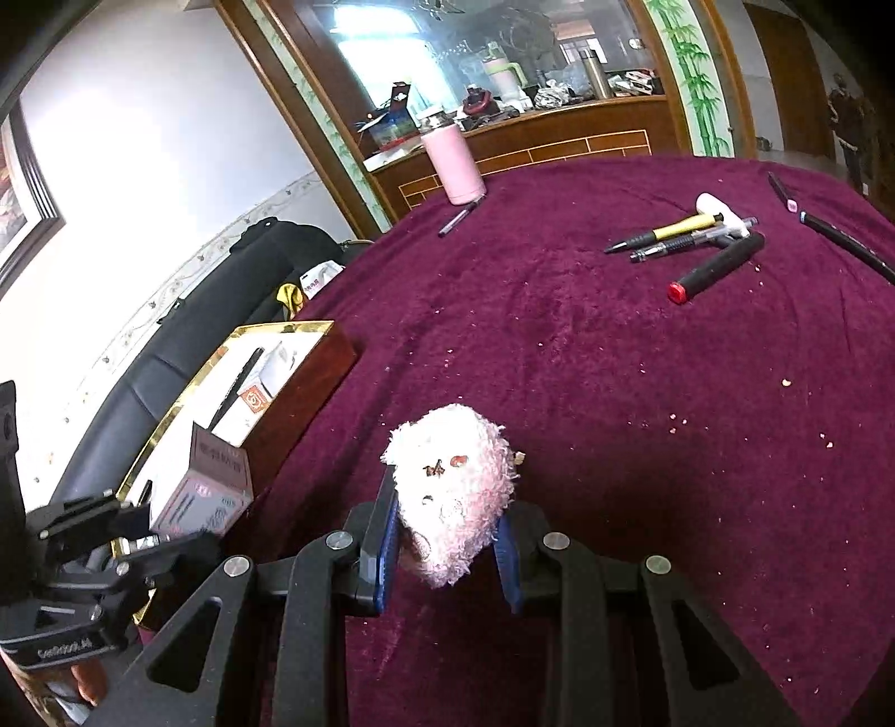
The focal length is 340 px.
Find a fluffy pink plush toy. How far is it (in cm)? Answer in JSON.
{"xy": [456, 492], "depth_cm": 9.2}
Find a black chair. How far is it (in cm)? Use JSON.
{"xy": [168, 347], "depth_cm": 90.6}
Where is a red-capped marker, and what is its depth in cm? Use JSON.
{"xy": [716, 269], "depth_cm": 18.3}
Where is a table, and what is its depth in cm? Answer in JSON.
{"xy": [616, 392], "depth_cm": 17.1}
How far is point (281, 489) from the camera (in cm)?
22.9
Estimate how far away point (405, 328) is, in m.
0.300
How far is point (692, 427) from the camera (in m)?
0.135
